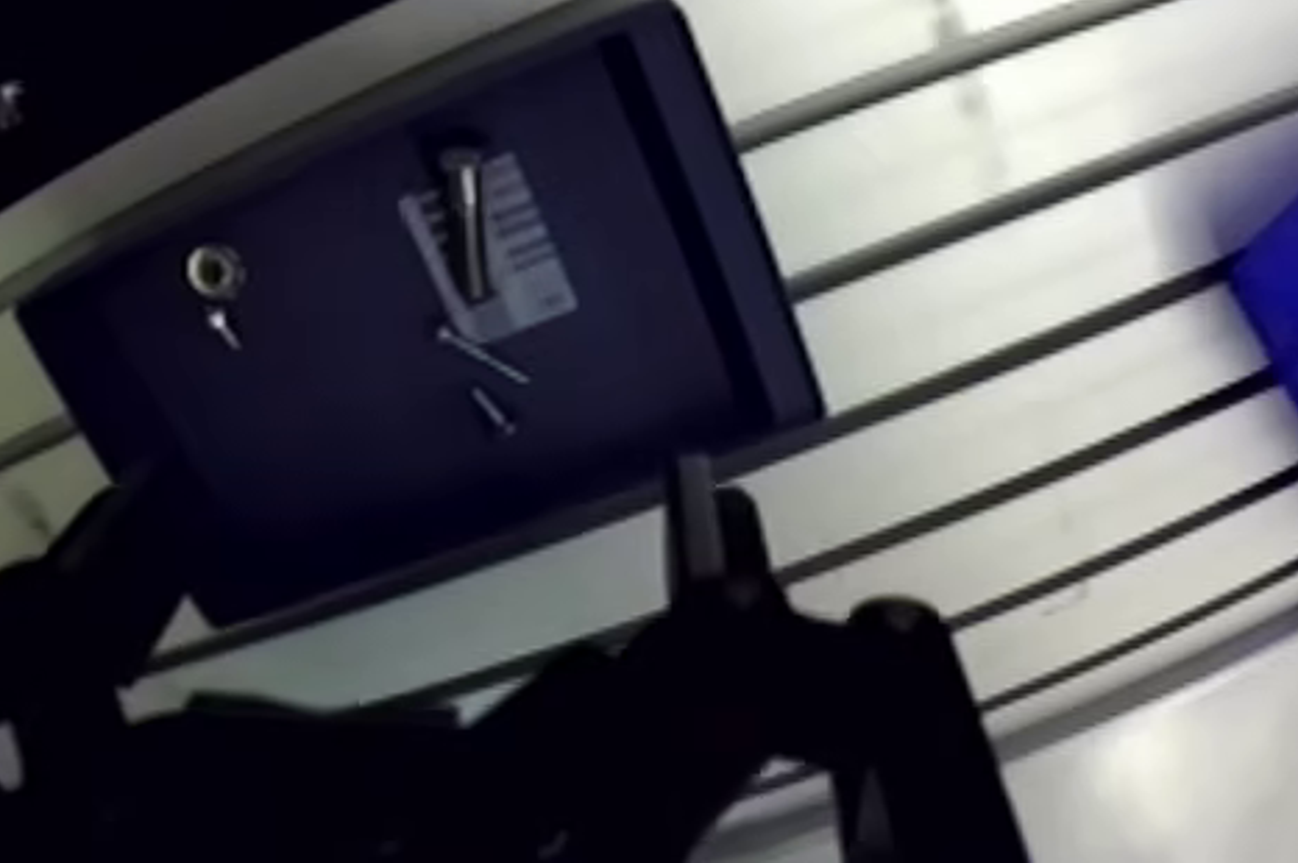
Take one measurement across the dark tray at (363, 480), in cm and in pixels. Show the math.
Real size ≈ 12.7 cm
Edge pixels: (341, 146), (513, 539)
Size in the image = √((513 - 341)² + (539 - 146)²) = 429 px
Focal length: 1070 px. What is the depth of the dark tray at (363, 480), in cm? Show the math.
Distance from the camera = focal length · real size / size in the image = 1070 · 12.7 / 429 = 31.7 cm
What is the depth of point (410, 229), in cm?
30.0
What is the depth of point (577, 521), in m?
0.353
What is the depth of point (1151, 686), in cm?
39.5
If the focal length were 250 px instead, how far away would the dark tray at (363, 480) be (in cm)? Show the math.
Distance from the camera = focal length · real size / size in the image = 250 · 12.7 / 429 = 7.4 cm
